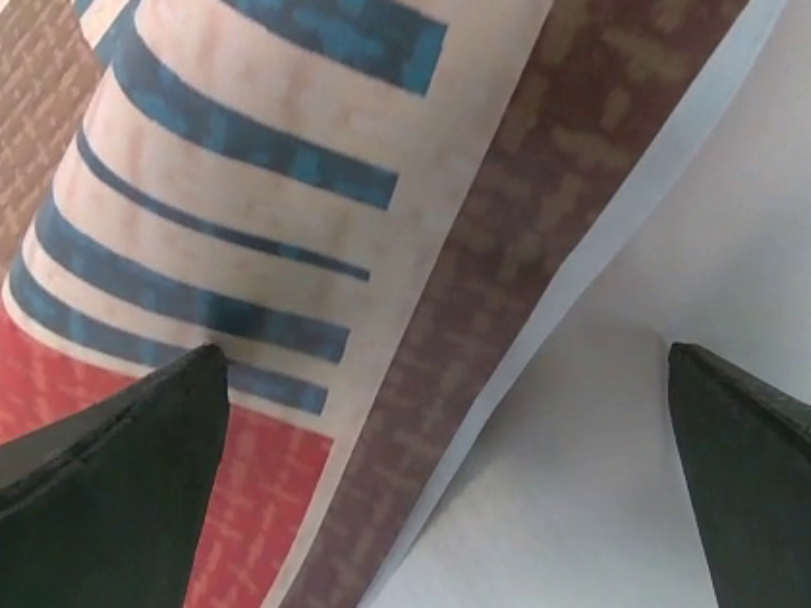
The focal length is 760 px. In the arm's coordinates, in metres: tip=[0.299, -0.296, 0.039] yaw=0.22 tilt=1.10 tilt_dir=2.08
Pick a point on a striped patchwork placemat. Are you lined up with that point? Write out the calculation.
Striped patchwork placemat: at (300, 83)
Going straight down, the gripper lands at: (445, 366)
Offset right in the picture ~ 0.003 m
Offset up in the picture ~ 0.040 m
Picture right, in the arm's axes = (cos(yaw), sin(yaw)) = (cos(0.22), sin(0.22)) = (0.976, 0.218)
Picture up, in the arm's axes = (-sin(yaw), cos(yaw)) = (-0.218, 0.976)
Move = offset right * picture right + offset up * picture up = 0.003 * (0.976, 0.218) + 0.040 * (-0.218, 0.976) = (-0.006, 0.040) m
Target = tip + move = (0.299, -0.296) + (-0.006, 0.040) = (0.293, -0.256) m
Length of the move = sqrt((-0.006)**2 + 0.040**2) = 0.040 m
Lined up (within 0.02 m)? 0.040 >= 0.02, so no
